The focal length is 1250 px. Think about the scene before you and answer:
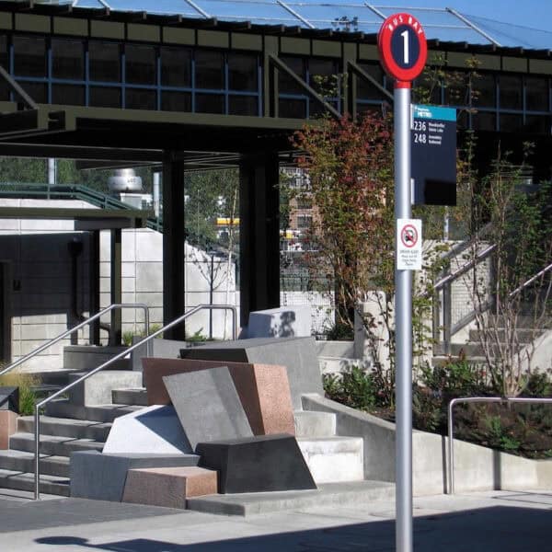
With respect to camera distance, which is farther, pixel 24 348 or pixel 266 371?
pixel 24 348

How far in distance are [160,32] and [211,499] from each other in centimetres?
1661

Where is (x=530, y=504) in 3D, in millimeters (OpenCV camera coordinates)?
(2570, 2310, 12609)

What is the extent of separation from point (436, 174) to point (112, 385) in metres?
8.43

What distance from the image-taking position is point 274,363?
14.5 m

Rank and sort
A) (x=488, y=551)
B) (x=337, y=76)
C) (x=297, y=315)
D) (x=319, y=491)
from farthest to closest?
(x=337, y=76) > (x=297, y=315) > (x=319, y=491) > (x=488, y=551)

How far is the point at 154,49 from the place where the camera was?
27000 millimetres

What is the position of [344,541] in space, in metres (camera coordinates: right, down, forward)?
(0.58, 2.23, 10.48)

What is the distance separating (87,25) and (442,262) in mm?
12856

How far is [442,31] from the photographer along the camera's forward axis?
98.5 feet

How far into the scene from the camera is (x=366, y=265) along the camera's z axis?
52.1 feet

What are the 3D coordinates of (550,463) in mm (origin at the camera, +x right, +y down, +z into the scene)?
(3065, 2090, 13930)

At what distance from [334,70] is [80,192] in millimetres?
9258

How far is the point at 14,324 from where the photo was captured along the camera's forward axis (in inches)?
1159

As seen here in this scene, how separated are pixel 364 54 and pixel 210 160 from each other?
4.33 m

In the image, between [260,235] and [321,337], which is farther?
[260,235]

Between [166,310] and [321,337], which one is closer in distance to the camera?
[321,337]

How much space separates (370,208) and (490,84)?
16.1 metres

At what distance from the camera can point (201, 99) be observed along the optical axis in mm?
27359

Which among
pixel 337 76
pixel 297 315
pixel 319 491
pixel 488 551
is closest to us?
pixel 488 551

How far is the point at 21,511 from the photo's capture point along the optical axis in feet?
40.7

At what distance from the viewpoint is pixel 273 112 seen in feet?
87.4

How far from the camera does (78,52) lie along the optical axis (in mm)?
26219
